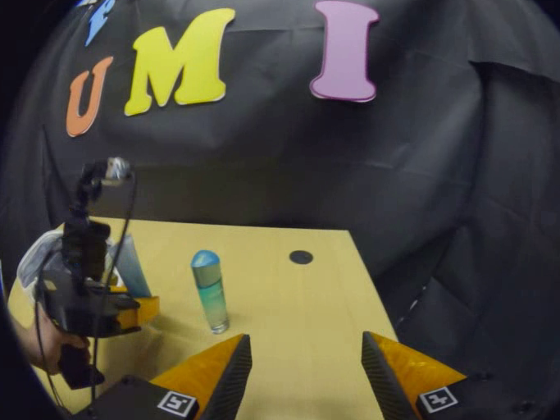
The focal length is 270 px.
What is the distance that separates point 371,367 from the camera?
110 mm

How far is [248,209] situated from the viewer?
77.8 centimetres

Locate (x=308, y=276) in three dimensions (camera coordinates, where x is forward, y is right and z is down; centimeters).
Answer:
(55.8, 6.1, 15.9)

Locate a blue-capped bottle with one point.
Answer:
(209, 289)

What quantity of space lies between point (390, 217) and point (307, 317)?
485 millimetres

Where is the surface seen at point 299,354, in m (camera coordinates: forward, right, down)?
(0.354, 0.027, 0.248)

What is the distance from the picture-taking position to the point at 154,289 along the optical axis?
0.490m

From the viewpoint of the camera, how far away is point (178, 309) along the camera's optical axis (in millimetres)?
438

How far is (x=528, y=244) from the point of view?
1.605ft

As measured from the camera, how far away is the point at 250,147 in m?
0.702

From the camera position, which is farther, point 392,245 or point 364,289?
point 392,245

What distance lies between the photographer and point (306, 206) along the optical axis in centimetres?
76.7

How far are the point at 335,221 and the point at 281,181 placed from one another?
0.207 metres

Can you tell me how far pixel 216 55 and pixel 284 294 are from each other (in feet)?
2.264

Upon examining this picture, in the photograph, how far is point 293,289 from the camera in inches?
20.20

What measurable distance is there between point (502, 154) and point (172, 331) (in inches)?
37.53

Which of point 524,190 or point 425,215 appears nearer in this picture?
point 524,190

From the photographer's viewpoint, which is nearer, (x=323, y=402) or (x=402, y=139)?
(x=323, y=402)
